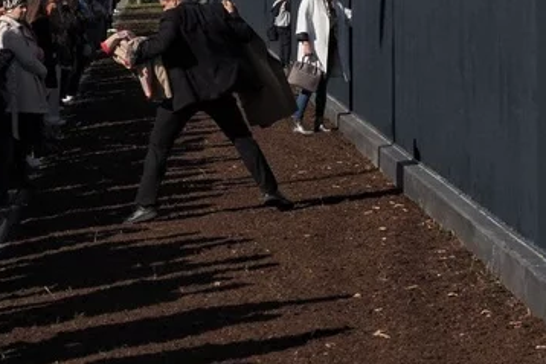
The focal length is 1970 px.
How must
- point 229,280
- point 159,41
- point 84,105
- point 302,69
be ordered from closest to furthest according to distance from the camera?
point 229,280 < point 159,41 < point 302,69 < point 84,105

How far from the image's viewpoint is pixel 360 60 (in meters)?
21.8

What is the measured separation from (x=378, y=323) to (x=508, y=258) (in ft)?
3.36

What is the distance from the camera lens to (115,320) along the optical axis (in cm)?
1142

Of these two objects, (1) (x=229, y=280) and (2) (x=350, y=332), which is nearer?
(2) (x=350, y=332)

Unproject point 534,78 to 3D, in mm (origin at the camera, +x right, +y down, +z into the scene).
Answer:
(1522, -604, 11449)

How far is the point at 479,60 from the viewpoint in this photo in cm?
1357

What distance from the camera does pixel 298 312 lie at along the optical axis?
37.3ft

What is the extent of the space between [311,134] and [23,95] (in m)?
6.65

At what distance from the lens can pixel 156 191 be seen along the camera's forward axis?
51.4ft

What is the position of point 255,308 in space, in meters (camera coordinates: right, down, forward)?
(-0.10, 0.75, 11.60)

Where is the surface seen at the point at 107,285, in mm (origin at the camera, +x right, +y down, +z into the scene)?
(-1062, 665, 12614)

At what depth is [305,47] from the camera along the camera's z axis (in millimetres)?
21080

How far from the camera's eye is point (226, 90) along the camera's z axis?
15.2m

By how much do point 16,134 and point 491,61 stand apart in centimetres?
522

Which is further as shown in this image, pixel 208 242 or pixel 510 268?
pixel 208 242

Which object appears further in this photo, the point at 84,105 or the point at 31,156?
the point at 84,105

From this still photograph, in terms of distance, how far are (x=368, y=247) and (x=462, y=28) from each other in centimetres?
182

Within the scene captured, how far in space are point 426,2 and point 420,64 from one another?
71 centimetres

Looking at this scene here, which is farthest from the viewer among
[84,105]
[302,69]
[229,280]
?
[84,105]

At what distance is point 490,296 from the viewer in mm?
11479

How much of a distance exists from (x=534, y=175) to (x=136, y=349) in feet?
8.60

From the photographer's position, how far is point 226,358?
10.2 metres
